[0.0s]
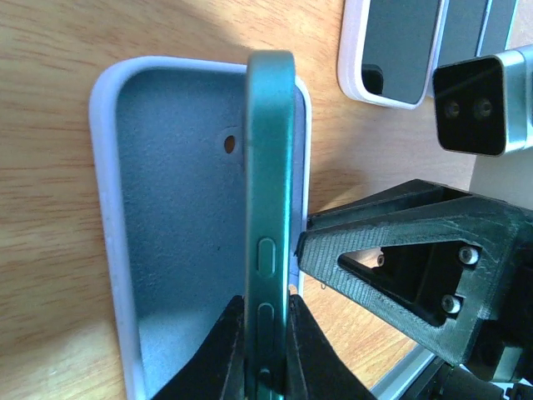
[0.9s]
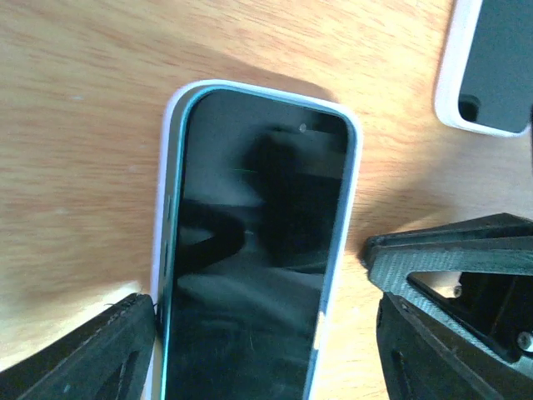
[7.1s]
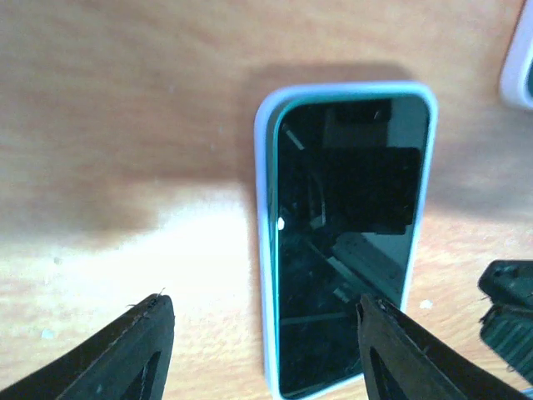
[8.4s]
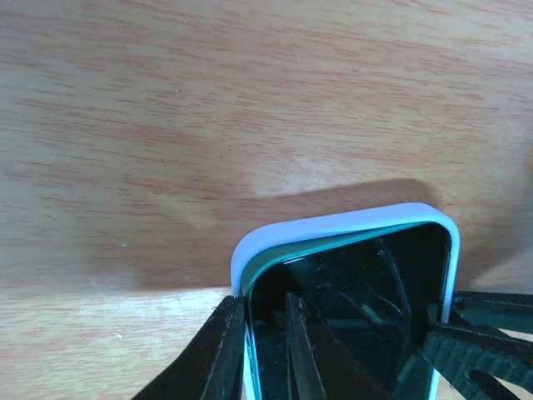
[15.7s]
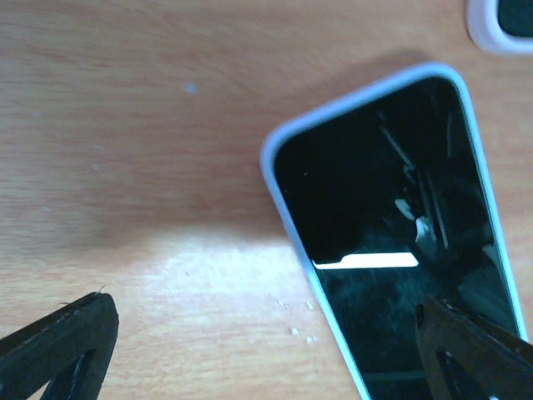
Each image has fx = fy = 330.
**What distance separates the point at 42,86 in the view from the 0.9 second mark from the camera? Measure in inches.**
Depth: 3.4 in.

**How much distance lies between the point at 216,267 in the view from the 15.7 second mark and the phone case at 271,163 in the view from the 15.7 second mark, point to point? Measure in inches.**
About 1.9 in, straight-line.

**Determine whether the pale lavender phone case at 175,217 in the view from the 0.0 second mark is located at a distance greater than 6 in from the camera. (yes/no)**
no

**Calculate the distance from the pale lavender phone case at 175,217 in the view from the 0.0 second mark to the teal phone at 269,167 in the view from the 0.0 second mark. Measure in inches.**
They're about 1.9 in apart.

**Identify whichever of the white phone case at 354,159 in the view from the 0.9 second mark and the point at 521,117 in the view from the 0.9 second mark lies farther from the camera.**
The point at 521,117 in the view from the 0.9 second mark is deeper.

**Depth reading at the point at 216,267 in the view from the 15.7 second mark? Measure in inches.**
5.1 in.

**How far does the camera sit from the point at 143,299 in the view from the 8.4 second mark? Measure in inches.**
About 4.0 in from the camera.

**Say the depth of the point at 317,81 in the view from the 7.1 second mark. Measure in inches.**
Close to 5.0 in.

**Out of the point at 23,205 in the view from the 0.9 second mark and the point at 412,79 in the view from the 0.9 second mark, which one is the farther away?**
That would be the point at 412,79 in the view from the 0.9 second mark.

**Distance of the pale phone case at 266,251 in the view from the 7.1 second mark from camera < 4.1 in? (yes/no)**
no

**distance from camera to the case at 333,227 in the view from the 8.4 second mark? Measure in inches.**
Depth: 3.8 in.

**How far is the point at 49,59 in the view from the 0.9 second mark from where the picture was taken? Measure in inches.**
That's 3.4 in.

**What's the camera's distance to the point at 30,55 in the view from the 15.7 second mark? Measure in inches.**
4.1 in, roughly.

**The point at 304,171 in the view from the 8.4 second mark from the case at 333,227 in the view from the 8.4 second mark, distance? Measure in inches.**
About 0.7 in apart.

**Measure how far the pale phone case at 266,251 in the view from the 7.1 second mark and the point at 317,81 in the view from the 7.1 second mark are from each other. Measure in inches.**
~2.8 in

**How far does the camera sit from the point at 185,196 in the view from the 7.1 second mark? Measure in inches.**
4.9 in or so.

